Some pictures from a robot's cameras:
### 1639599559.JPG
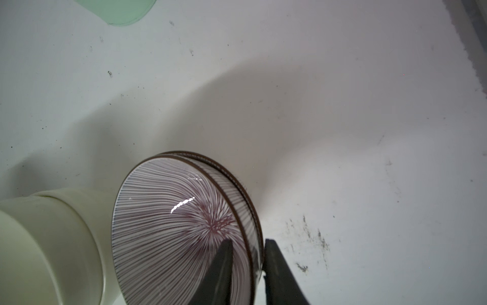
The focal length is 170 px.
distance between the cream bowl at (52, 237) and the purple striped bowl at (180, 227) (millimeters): 78
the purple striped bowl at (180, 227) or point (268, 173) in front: purple striped bowl at (180, 227)
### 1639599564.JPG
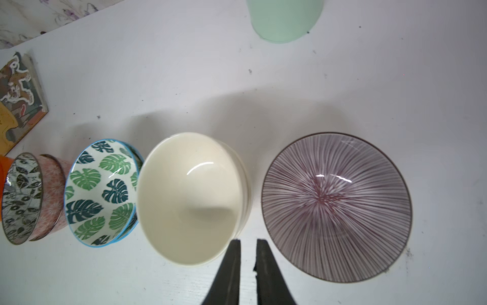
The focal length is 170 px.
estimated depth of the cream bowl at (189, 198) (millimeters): 208
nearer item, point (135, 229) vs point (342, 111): point (342, 111)
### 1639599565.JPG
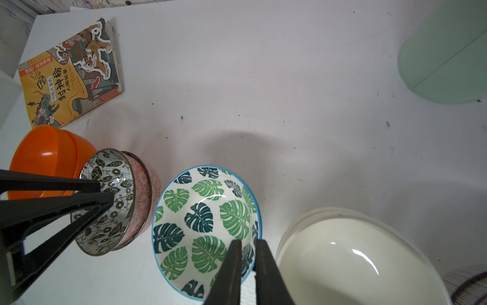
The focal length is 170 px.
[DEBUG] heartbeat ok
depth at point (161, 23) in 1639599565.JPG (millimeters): 341
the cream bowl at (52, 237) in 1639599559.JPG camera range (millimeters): 111
